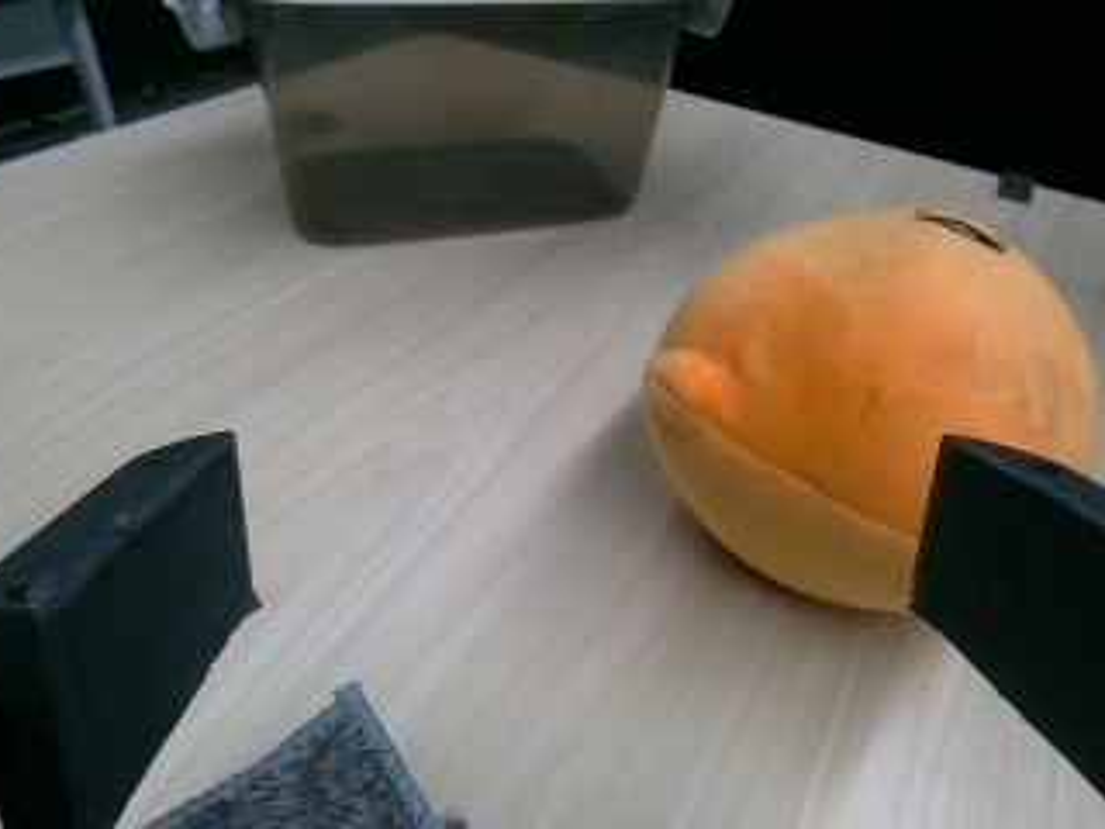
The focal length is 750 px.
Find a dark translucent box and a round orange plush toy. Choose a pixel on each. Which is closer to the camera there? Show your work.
Dark translucent box: at (464, 119), depth ~ 36.2 cm
Round orange plush toy: at (871, 398), depth ~ 18.6 cm
Depths: 18.6 < 36.2
Answer: round orange plush toy
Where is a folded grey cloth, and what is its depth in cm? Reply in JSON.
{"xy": [302, 785], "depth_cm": 16.2}
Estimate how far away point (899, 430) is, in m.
0.183
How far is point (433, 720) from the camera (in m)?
0.204
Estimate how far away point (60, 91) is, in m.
2.103
